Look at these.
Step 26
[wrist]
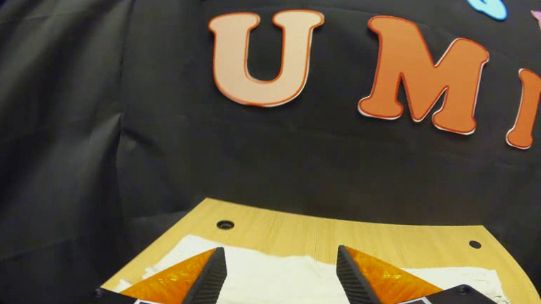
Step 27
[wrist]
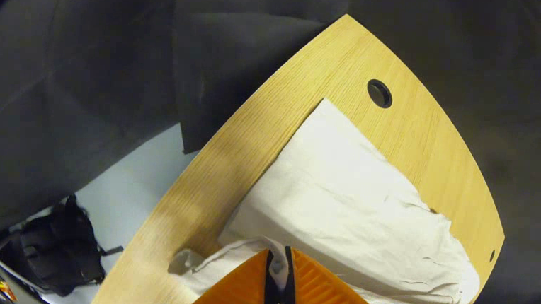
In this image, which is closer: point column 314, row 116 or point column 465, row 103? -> point column 314, row 116
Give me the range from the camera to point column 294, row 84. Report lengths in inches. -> 11.3
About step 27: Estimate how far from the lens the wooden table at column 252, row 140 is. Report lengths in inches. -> 9.8
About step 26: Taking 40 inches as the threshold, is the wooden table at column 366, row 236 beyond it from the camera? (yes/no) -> no
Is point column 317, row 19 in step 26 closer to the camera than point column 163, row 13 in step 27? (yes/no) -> no
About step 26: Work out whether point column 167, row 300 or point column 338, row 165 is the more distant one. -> point column 338, row 165
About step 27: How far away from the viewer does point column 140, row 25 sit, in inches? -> 9.6
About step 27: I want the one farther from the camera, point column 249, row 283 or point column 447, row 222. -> point column 447, row 222
